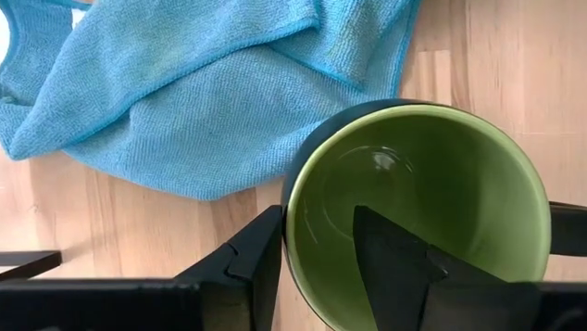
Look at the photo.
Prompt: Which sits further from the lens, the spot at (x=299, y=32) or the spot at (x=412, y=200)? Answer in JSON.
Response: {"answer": "spot at (x=299, y=32)"}

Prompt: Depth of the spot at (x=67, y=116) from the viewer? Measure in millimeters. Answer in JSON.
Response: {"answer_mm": 194}

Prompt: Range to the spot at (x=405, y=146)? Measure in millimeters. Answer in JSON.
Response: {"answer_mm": 146}

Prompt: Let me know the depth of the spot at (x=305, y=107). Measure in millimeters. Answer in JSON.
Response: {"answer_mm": 187}

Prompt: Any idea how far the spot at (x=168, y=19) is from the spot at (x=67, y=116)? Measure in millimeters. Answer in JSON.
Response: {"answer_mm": 92}

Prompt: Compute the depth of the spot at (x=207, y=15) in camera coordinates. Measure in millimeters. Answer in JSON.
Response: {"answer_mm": 185}

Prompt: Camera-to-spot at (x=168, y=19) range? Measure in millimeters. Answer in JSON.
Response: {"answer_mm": 188}

